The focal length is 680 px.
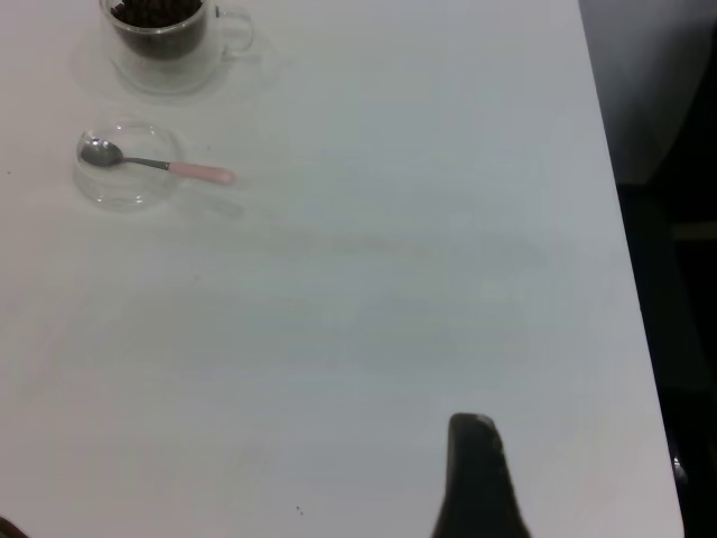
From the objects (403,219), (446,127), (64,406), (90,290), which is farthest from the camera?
(446,127)

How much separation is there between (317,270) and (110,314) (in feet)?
0.503

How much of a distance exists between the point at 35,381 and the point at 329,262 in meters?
0.222

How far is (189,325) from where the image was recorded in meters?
0.493

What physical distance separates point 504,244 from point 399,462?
0.635ft

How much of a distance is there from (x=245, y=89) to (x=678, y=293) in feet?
1.890

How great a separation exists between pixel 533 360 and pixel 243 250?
23.2 centimetres

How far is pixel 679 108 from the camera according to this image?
3.053ft

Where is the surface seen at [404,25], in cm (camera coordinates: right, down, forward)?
(5.0, -23.8, 65.2)

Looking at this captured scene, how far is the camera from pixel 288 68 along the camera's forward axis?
2.027ft

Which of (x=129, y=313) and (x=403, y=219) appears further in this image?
(x=403, y=219)

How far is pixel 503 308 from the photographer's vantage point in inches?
20.24

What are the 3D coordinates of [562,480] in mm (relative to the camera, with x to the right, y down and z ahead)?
(139, 136, 456)

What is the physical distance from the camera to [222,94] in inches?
23.58

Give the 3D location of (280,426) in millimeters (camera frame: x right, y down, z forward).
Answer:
(-49, 102, 462)

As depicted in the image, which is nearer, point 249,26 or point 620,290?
point 620,290

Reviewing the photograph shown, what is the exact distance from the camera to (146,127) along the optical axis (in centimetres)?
57.6

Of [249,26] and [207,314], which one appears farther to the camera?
[249,26]

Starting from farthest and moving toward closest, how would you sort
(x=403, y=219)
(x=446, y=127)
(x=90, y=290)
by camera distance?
(x=446, y=127), (x=403, y=219), (x=90, y=290)

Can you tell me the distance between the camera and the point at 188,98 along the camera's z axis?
0.595m

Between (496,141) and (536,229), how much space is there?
0.299ft

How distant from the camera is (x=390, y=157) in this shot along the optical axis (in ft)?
1.892

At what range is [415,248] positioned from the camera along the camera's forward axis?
21.07 inches
